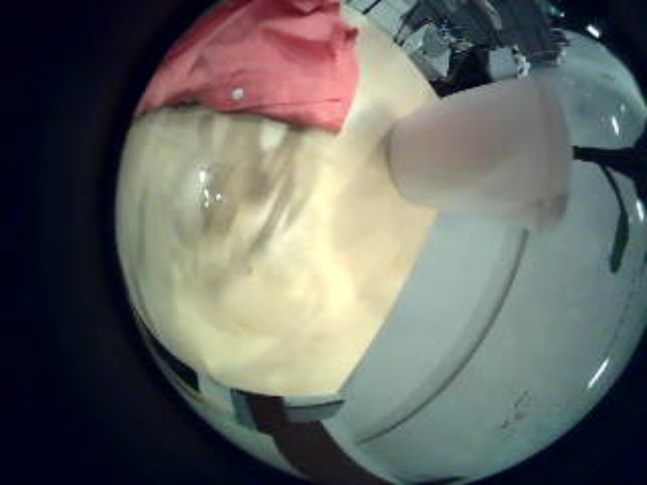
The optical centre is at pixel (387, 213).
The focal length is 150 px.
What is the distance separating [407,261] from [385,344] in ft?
2.358

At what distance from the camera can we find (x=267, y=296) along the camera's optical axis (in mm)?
143

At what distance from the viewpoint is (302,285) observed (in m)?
0.170

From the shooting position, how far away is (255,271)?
0.133 meters

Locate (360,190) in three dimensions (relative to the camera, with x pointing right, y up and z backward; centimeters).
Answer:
(-3.7, 3.0, -20.1)

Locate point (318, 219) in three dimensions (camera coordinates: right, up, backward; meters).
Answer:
(-0.084, -0.007, -0.172)

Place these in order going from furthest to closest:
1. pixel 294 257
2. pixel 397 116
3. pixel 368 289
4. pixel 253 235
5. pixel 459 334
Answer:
pixel 459 334, pixel 368 289, pixel 397 116, pixel 294 257, pixel 253 235

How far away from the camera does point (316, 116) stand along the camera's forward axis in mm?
134

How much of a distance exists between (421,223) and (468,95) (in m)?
0.220

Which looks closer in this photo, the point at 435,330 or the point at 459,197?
the point at 459,197

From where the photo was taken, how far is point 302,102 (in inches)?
4.86

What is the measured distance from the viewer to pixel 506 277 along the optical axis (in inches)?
19.04

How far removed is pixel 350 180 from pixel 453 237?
0.646 meters

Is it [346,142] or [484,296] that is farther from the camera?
[484,296]

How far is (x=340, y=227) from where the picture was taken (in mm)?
192

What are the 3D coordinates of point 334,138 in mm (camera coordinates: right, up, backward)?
(-65, 91, -166)

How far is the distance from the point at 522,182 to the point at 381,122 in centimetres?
19.0

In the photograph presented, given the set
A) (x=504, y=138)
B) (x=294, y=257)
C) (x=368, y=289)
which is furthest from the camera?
(x=368, y=289)

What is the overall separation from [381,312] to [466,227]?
1.906ft

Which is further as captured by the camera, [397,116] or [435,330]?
[435,330]

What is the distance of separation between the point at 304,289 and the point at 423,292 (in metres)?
0.640

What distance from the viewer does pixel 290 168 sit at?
0.143m

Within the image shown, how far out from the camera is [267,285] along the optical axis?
0.468ft
